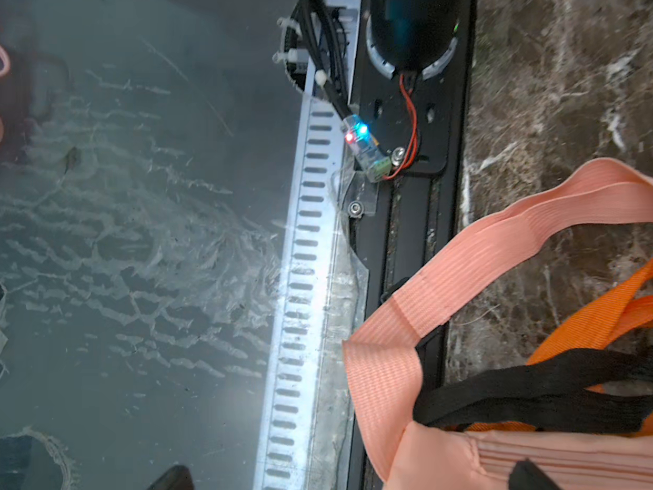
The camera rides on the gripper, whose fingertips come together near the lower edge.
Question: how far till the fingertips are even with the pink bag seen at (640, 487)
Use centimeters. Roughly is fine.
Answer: Roughly 6 centimeters ahead of the tips.

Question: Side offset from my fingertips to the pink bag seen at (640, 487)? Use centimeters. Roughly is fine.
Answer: 15 centimeters right.

